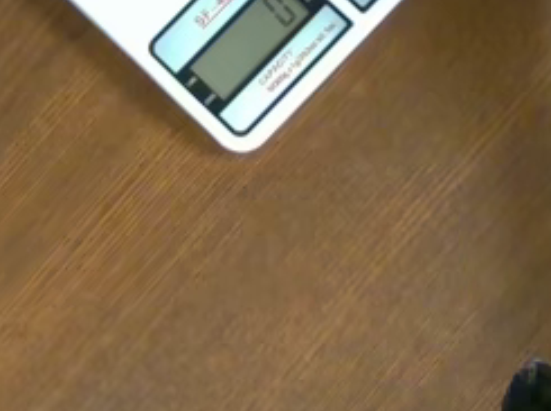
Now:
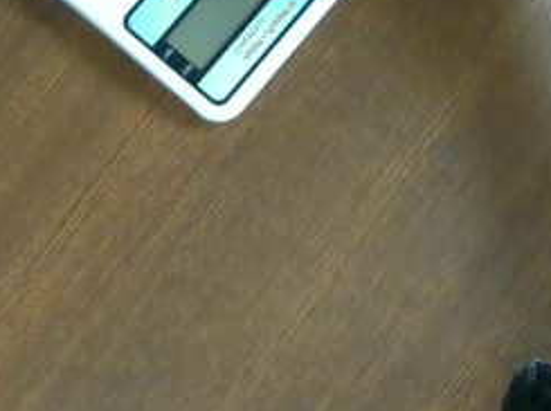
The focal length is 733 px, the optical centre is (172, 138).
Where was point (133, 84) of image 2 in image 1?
[157, 108]
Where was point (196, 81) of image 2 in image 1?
[218, 111]
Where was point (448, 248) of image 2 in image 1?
[466, 295]
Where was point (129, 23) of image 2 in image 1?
[154, 49]
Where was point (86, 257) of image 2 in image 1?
[100, 277]
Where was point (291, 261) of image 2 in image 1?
[303, 297]
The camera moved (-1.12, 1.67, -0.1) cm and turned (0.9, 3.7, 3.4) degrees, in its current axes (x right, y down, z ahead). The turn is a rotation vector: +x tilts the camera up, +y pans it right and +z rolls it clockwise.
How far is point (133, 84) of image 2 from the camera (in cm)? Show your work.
In image 1: (157, 108)
Lens distortion: small
Without the rotation = (157, 108) rotated by (-0.9, -3.7, -3.4) degrees = (108, 122)
Shift in y = 122 − 84 = 38 px
Pixels from centre = 122 − 138 = -16 px
Depth = (focal length × move down − pixels from centre × move ahead) / shift = (733 × 1.67 − (-16) × (-0.1)) / 38 = (1224.11 − 1.6) / 38 = 1222.51 / 38 = 32.2 cm
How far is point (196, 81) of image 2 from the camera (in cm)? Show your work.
In image 1: (218, 111)
Lens distortion: small
Without the rotation = (218, 111) rotated by (-0.9, -3.7, -3.4) degrees = (169, 121)
Shift in y = 121 − 81 = 40 px
Pixels from centre = 121 − 138 = -17 px
Depth = (focal length × move down − pixels from centre × move ahead) / shift = (733 × 1.67 − (-17) × (-0.1)) / 40 = (1224.11 − 1.7) / 40 = 1222.41 / 40 = 30.6 cm
